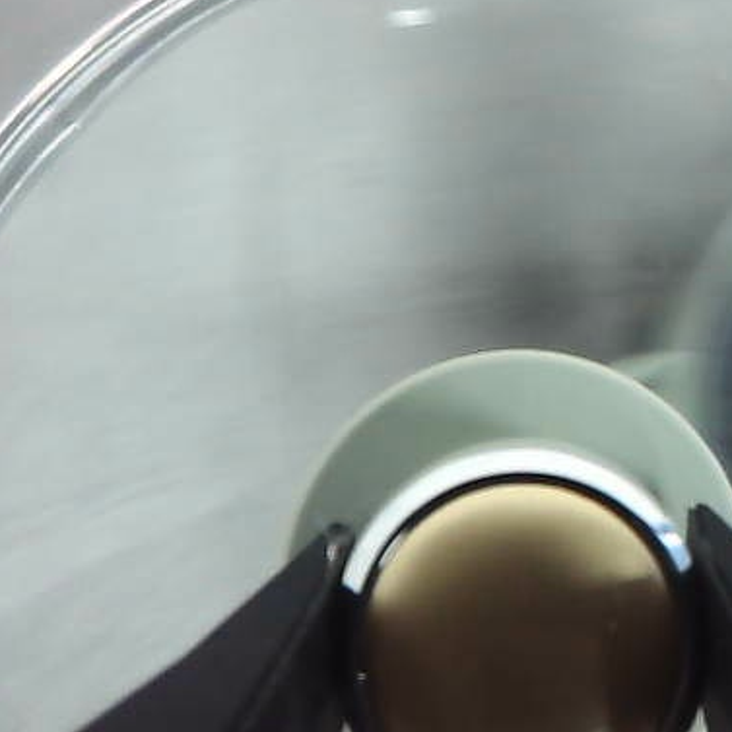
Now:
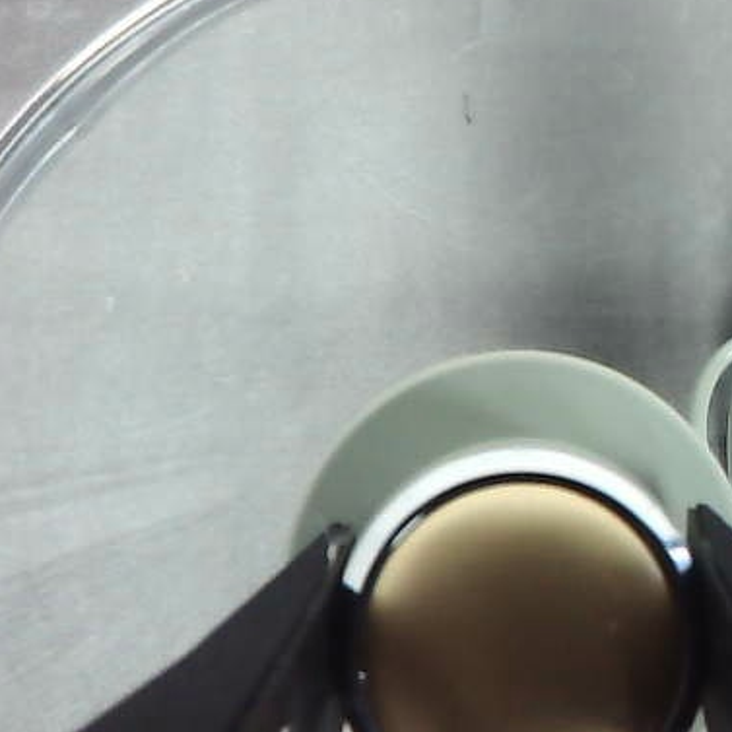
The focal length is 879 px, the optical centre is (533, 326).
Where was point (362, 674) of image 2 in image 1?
on the gripper
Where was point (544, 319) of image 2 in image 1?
hidden
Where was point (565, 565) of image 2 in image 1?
moved
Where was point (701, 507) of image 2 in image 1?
on the gripper
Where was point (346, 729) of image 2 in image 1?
on the gripper
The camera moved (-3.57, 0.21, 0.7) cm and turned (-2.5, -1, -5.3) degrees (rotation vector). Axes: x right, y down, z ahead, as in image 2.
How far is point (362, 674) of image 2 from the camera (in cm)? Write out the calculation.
Same point in image 1: it moves with the camera, so can't triangulate
Depth by eye ≈ 9.3 cm
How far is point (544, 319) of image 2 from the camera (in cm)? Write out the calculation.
Same point in image 1: hidden, so can't triangulate
Depth by eye ≈ 41.6 cm
